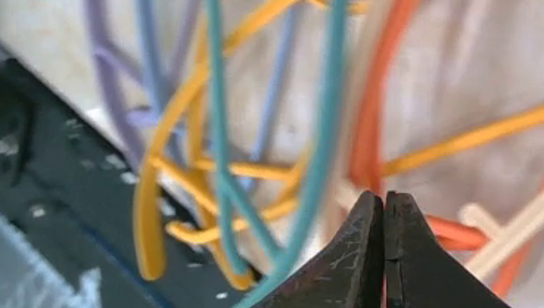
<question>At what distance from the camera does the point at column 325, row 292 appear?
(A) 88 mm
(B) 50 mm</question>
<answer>A</answer>
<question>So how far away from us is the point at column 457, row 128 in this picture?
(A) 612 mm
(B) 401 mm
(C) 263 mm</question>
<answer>C</answer>
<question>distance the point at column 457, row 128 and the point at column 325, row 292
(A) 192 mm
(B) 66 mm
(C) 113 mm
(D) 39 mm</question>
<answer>A</answer>
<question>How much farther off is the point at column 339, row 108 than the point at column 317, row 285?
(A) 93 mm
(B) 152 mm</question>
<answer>B</answer>
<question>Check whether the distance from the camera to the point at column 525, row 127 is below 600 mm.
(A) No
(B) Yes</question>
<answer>B</answer>
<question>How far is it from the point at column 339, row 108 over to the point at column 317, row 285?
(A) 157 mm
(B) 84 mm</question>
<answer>A</answer>
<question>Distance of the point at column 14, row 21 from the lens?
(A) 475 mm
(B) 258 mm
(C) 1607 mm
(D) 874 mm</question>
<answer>A</answer>
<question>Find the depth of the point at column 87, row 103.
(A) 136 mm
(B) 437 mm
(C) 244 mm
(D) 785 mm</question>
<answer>B</answer>
